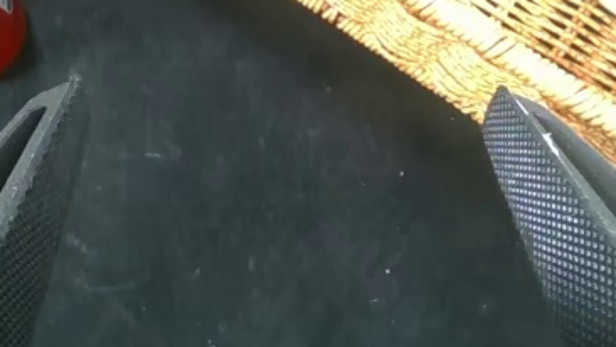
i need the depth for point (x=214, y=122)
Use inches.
Approx. 9.2 in.
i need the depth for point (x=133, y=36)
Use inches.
Approx. 9.3 in.
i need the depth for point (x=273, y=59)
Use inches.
Approx. 9.3 in.
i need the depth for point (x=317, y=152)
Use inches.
Approx. 9.2 in.
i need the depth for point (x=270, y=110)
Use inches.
Approx. 9.2 in.
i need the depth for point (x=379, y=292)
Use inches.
Approx. 8.9 in.
